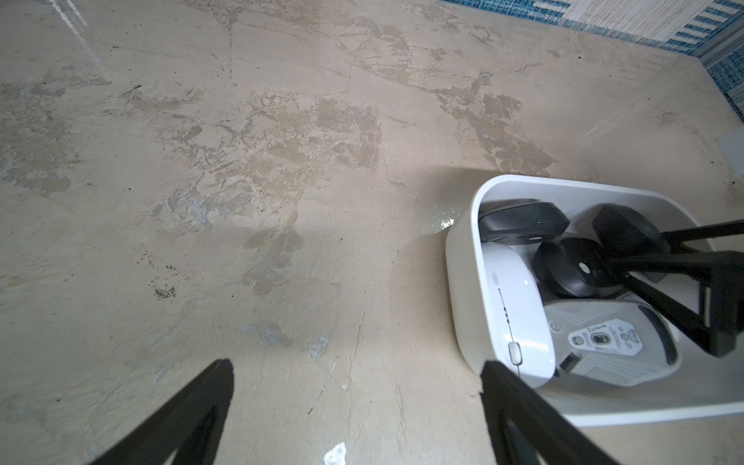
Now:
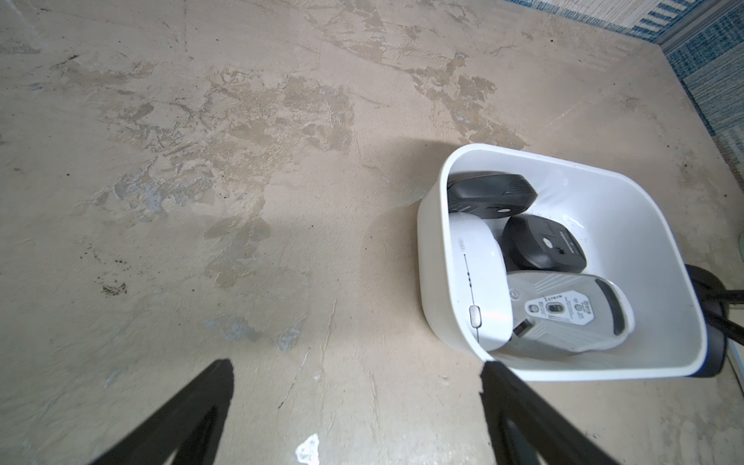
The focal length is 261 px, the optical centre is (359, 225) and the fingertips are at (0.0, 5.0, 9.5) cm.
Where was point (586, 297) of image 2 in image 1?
[631, 325]
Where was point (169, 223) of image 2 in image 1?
[213, 234]
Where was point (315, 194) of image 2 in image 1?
[344, 208]
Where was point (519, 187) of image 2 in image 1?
[551, 216]
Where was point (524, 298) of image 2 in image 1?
[567, 330]
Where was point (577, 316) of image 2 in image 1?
[625, 346]
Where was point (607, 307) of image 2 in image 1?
[655, 335]
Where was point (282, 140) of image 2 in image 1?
[314, 158]
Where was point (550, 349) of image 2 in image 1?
[601, 385]
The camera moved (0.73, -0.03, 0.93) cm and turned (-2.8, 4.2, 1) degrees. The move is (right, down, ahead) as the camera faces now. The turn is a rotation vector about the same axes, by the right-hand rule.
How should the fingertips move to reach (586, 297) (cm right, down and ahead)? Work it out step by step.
Match in image 1: (631, 325)
Lens distortion: small
Without the rotation = (631, 325) rotated by (2.8, -4.2, -1) degrees = (591, 300)
Disparity in x = 591 − 586 = 5 px, too small to triangulate
Depth ≈ 20.6 cm
Right of the camera ≈ 18.0 cm
Down from the camera ≈ 5.3 cm
From the fingertips = (right, down, depth) − fingertips = (18.0, 5.3, 20.6) − (0.0, 5.0, 9.5) = (18.0, 0.3, 11.1) cm
Would the fingertips close on that exact spot? no
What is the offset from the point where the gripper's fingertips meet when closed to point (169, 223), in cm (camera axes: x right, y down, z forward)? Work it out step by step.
Match in image 1: (213, 234)
Lens distortion: small
Without the rotation = (213, 234) rotated by (2.8, -4.2, -1) degrees = (187, 224)
Disparity in x = 187 − 169 = 18 px
Pixels from centre = 187 − 359 = -172 px
Depth = (focal length × move right − pixels from centre × move ahead) / disparity = (261 × 0.73 − (-172) × 0.93) / 18 = (190.53 − (-159.96)) / 18 = 350.49 / 18 = 19.5 cm
Right of the camera = (x − centre x) × depth / focal length = (169 − 359) × 19.5 / 261 = -14.2 cm
Down from the camera = (y − centre y) × depth / focal length = (223 − 225) × 19.5 / 261 = -0.1 cm
From the fingertips = (right, down, depth) − fingertips = (-14.2, -0.1, 19.5) − (0.0, 5.0, 9.5) = (-14.2, -5.1, 10.0) cm
Would the fingertips close on that exact spot? no
